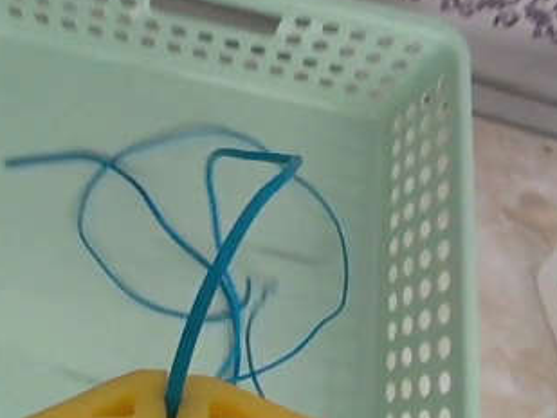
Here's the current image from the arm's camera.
[INFO] direct distance point column 483, row 8–point column 316, row 355 (millimeters): 226
[INFO] direct distance point column 274, row 60–point column 231, row 94 (millimeters): 35
[INFO] direct distance point column 377, row 260–point column 76, row 71 (millimeters): 196
